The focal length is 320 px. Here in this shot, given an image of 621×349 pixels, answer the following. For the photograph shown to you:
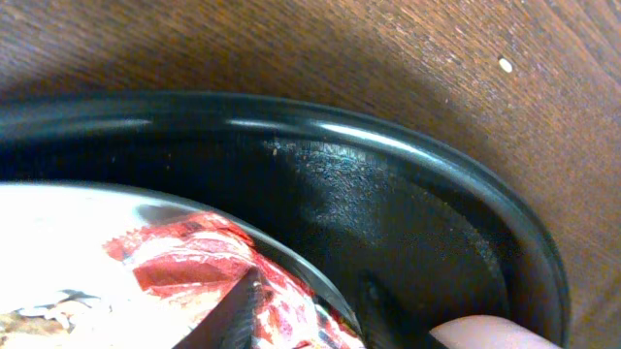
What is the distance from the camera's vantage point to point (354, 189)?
0.109 meters

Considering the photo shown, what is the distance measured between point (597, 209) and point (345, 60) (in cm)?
16.3

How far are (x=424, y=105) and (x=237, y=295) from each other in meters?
0.085

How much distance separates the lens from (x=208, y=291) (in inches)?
3.56

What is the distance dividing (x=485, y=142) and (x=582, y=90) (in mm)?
48

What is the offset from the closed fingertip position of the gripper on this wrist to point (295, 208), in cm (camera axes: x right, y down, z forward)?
(-0.4, -2.2, 1.1)

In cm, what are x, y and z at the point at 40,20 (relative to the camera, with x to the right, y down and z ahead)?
(-6.3, -3.6, 7.3)

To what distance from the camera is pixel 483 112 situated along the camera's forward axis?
0.118 meters

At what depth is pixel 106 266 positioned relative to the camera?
0.270 feet

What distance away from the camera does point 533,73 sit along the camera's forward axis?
118mm

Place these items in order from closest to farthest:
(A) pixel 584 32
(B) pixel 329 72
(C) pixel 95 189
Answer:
(C) pixel 95 189 → (B) pixel 329 72 → (A) pixel 584 32

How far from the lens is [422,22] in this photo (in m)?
0.098

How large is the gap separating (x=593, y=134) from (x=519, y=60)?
62 mm

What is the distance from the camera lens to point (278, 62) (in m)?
0.091

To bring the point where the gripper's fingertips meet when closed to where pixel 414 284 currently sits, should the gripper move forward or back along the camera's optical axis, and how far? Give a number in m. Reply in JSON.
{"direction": "forward", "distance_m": 0.043}

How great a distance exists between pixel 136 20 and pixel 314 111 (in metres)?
0.050

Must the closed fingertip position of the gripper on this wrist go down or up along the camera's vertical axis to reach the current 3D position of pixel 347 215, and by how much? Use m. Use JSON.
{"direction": "up", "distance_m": 0.019}

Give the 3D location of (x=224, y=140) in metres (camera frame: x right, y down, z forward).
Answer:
(-0.024, -0.010, 0.087)

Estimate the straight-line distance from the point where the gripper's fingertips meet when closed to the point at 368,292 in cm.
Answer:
2.2

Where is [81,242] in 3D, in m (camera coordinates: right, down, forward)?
(-0.057, 0.017, 0.078)

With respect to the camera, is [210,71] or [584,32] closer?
[210,71]

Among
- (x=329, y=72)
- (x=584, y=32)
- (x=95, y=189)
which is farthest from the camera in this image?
(x=584, y=32)

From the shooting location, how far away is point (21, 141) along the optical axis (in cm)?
6.6

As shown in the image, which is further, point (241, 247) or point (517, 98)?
point (517, 98)

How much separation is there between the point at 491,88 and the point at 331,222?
77 mm

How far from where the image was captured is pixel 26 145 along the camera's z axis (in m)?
0.067
